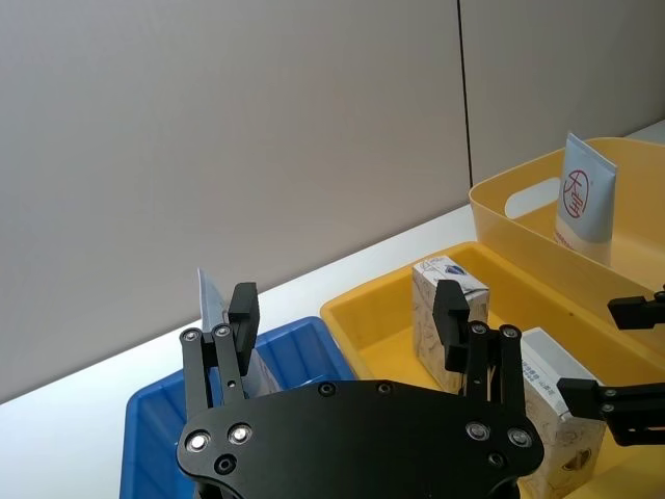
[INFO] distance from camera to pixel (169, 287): 48.0 centimetres.
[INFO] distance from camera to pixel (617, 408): 16.2 centimetres.
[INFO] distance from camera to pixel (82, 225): 41.1 centimetres.
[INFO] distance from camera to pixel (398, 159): 52.1 centimetres.
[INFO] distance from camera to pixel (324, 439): 10.3 centimetres.
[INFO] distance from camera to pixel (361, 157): 49.9 centimetres.
